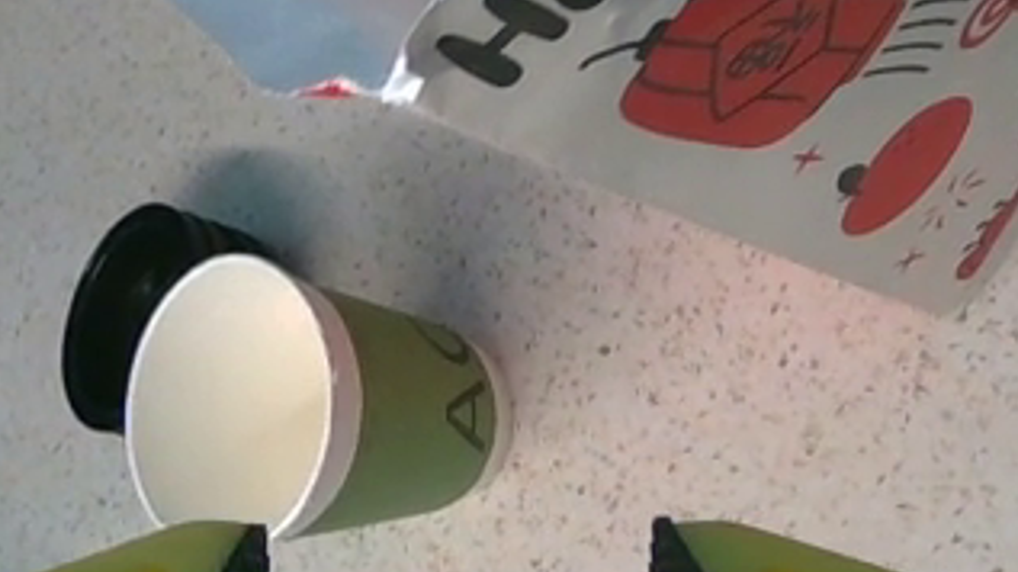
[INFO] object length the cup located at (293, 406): 5 in
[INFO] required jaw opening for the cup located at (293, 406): 3 in
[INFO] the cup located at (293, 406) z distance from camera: 17 in
